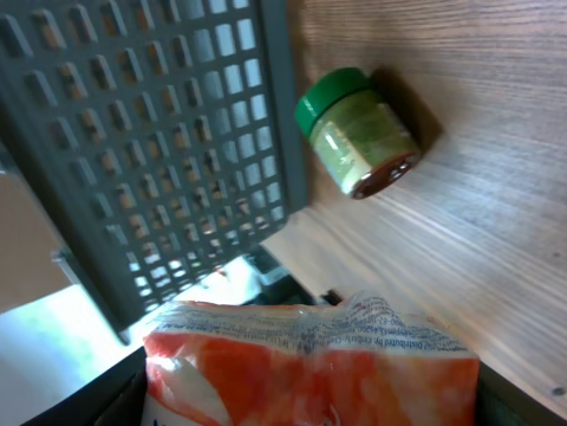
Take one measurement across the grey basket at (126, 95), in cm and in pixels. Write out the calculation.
Physical size: about 29.2 cm
Edges: (4, 165), (302, 165)
Size in the image = 302 - 4 = 298 px
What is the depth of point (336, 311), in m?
0.08
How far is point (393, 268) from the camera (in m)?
0.40
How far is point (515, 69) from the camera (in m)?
0.21
